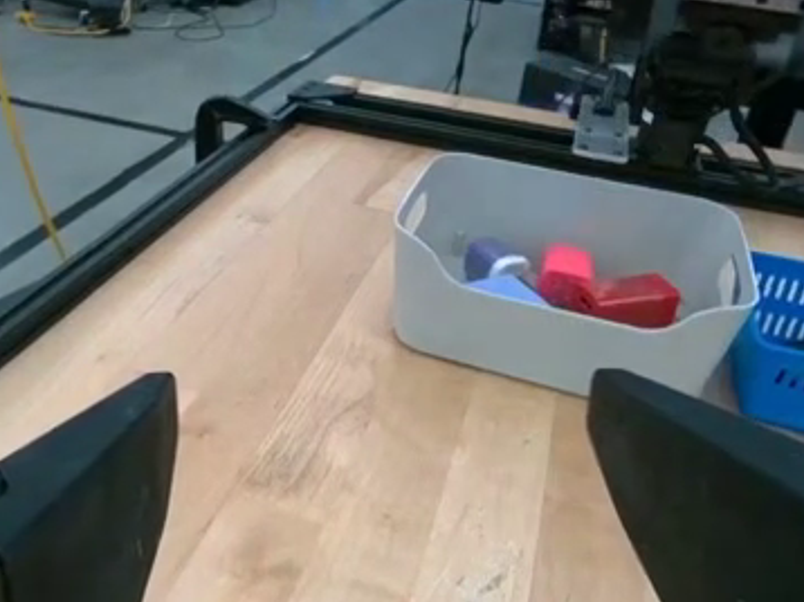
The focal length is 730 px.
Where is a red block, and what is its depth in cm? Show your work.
Pixel: (634, 302)
Opposite edges: (596, 288), (677, 306)
Apparent size = sqrt((677 - 596)^2 + (306 - 288)^2) = 83 px
Real size: about 4.7 cm
Depth = focal length * real size / apparent size = 730 * 4.7 / 83 = 41.3 cm
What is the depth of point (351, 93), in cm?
79.8
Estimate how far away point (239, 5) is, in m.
4.741
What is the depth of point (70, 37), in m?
3.961
